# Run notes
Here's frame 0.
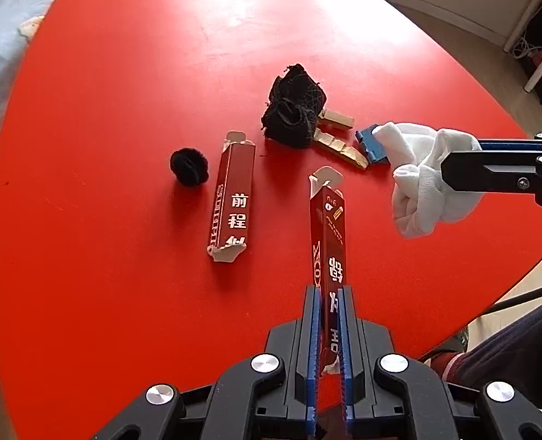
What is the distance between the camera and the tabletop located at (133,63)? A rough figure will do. roughly 29 cm
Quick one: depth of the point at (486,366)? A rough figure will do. roughly 34 cm
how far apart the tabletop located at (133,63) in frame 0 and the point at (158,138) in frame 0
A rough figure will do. roughly 12 cm
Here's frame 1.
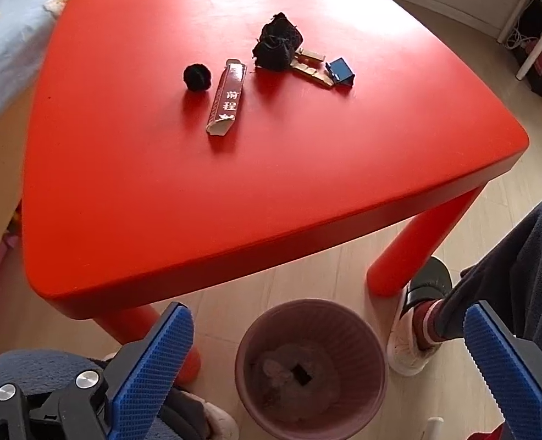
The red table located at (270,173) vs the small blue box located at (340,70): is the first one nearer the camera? yes
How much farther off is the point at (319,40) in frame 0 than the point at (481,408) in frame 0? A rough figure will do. roughly 28 cm
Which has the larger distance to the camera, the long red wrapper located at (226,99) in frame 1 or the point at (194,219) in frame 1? the long red wrapper located at (226,99) in frame 1
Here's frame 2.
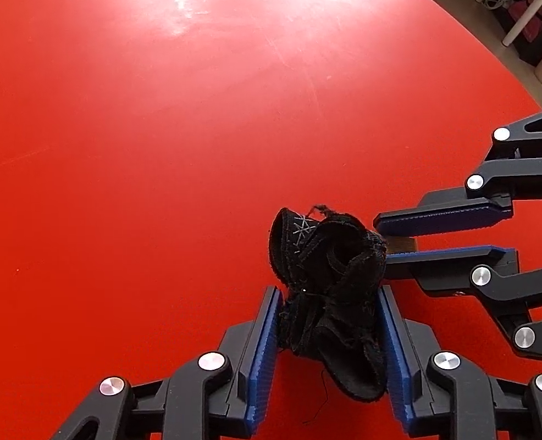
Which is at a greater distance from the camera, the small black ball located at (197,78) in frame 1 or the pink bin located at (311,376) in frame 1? the pink bin
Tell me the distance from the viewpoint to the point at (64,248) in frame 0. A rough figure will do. roughly 19 cm
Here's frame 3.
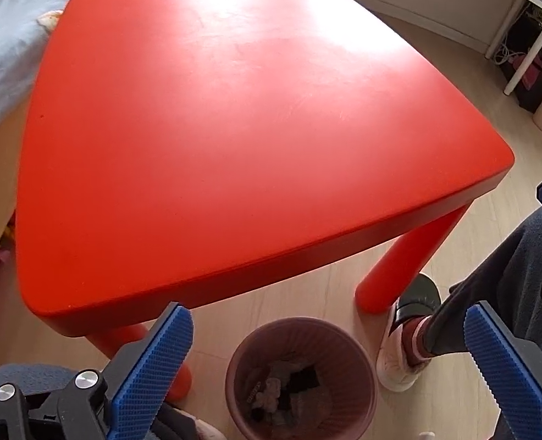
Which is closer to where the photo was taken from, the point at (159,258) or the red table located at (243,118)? the point at (159,258)
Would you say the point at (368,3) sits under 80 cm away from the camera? no
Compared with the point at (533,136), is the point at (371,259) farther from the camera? no
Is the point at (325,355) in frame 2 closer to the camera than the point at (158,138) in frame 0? yes
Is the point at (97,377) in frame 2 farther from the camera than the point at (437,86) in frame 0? no
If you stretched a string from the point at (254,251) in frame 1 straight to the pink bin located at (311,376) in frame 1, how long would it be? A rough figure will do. roughly 46 cm
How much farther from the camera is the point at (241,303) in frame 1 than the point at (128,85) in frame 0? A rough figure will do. 40 cm
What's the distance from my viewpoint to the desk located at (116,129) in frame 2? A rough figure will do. roughly 16 cm
